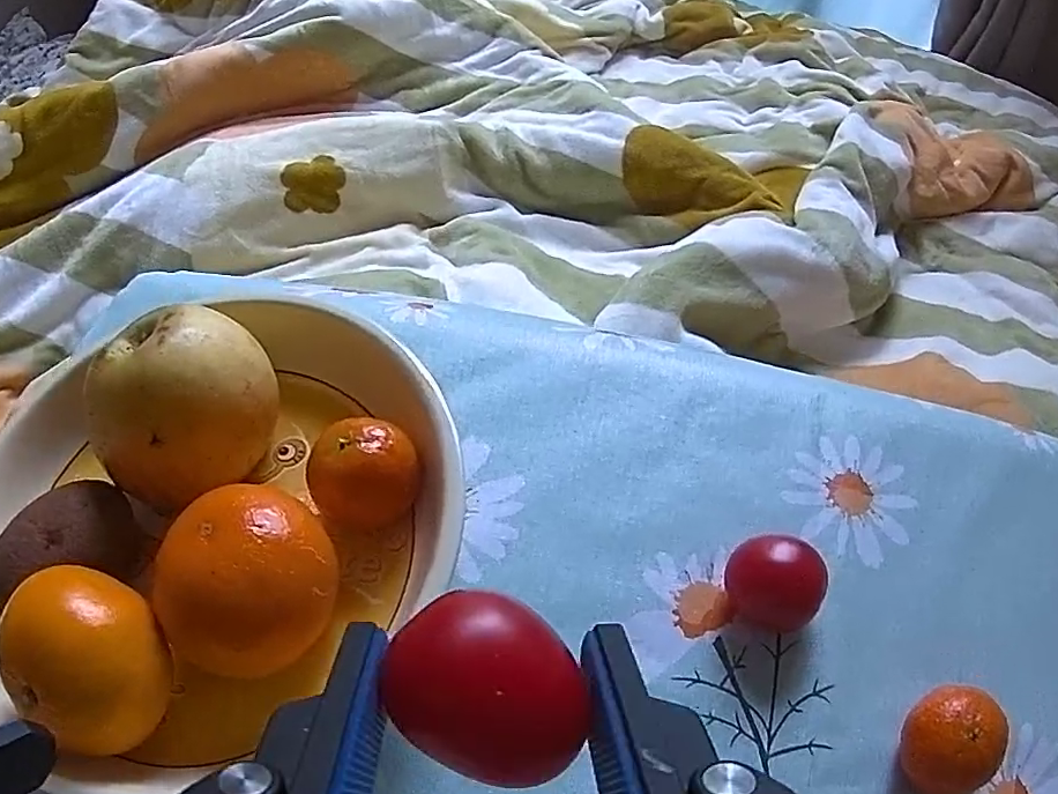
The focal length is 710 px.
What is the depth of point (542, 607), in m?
0.23
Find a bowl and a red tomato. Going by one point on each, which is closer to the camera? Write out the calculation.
Bowl: at (338, 364), depth ~ 26.7 cm
Red tomato: at (479, 682), depth ~ 10.2 cm
Depths: 10.2 < 26.7
Answer: red tomato
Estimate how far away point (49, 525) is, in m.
0.21
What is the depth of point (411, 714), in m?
0.11
